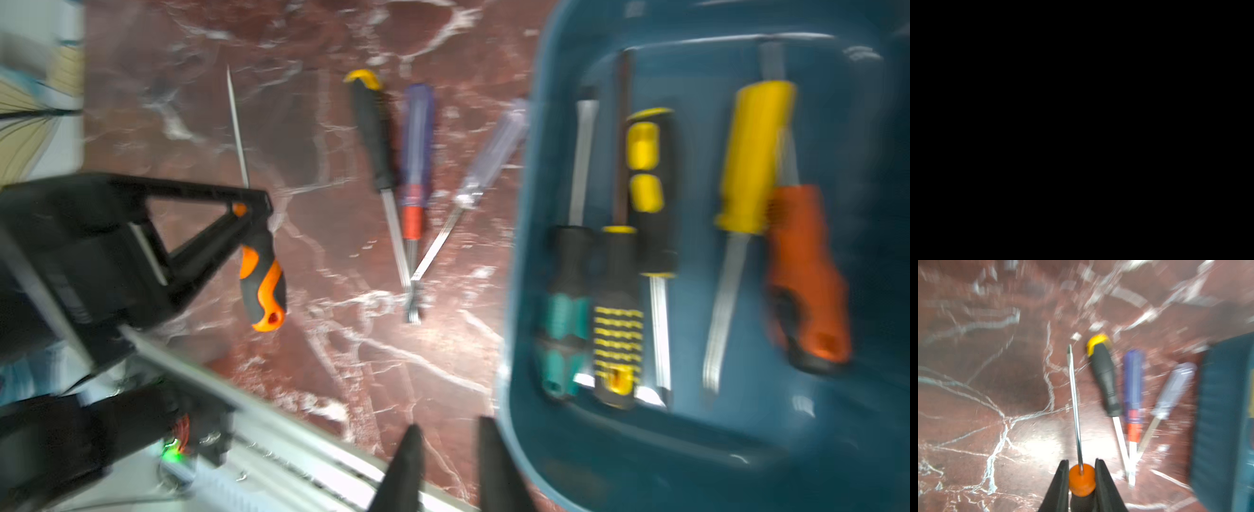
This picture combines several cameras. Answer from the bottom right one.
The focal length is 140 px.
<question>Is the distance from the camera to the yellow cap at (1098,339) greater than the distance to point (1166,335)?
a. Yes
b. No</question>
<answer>b. No</answer>
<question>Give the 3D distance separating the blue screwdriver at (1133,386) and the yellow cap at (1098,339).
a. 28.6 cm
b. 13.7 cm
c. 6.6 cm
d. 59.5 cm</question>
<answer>c. 6.6 cm</answer>
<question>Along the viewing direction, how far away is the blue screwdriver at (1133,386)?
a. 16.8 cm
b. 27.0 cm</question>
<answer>a. 16.8 cm</answer>
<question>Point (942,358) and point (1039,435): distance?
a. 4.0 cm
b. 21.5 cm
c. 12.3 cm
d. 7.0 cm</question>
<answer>c. 12.3 cm</answer>
